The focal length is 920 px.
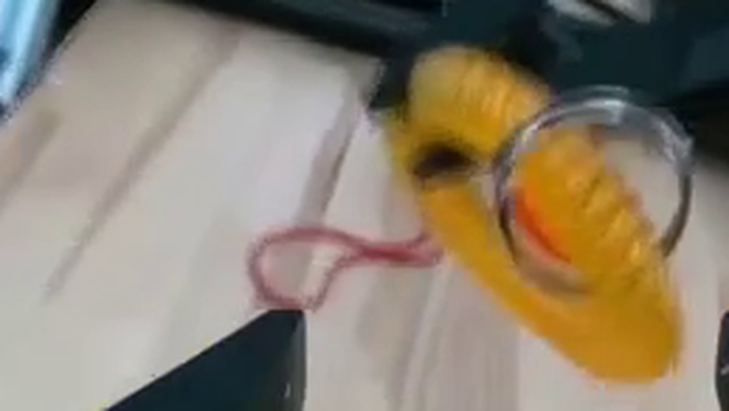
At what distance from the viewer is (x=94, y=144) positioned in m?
0.395

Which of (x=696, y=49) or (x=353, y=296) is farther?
(x=353, y=296)

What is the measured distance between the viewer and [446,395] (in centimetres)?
33.2

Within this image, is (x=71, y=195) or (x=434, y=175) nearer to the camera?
(x=434, y=175)

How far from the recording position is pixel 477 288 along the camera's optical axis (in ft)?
1.227

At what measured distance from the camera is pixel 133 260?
0.353 m

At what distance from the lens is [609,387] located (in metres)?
0.349

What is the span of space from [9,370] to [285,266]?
106 millimetres

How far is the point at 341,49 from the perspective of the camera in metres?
0.483

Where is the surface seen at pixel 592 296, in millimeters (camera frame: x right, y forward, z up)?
(27, 106, -11)

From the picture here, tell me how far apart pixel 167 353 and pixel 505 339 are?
0.418 feet

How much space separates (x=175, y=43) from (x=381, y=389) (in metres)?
0.219

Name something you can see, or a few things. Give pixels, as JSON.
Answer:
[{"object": "band", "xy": [564, 215]}]

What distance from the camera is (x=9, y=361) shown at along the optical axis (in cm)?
31.0

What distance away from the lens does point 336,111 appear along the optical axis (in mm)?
443

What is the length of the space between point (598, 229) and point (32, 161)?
323 mm

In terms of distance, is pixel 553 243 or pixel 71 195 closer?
pixel 553 243

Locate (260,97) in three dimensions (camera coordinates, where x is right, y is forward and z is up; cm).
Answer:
(-4.9, 44.1, 5.2)
